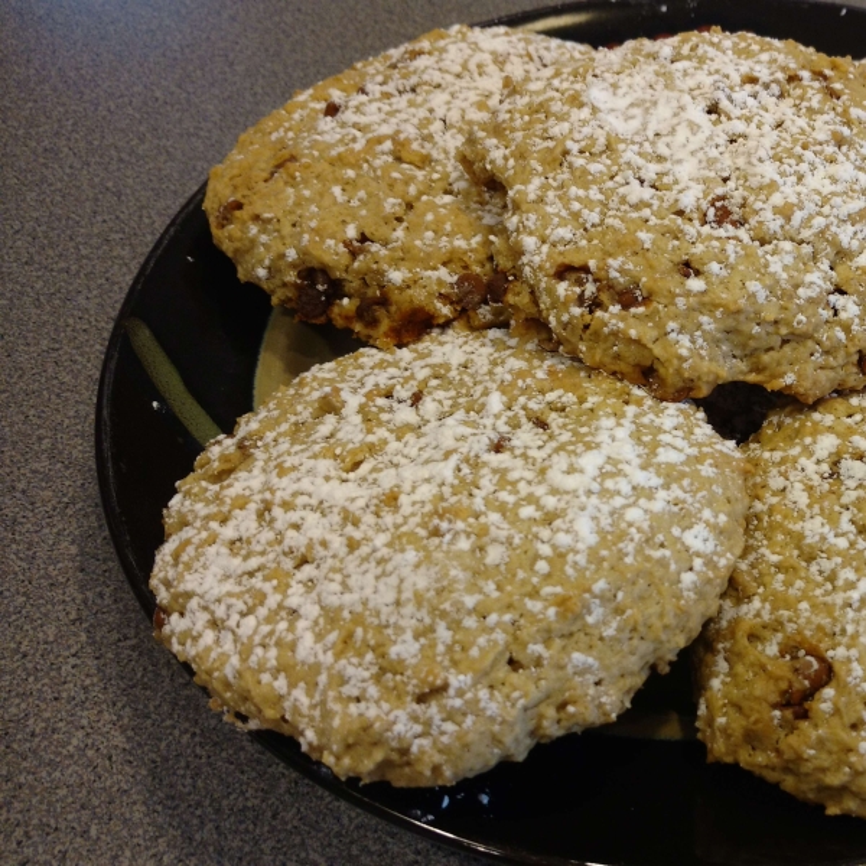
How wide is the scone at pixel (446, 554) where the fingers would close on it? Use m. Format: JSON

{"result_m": 0.10}

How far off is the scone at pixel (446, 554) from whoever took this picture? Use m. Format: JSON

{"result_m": 0.21}

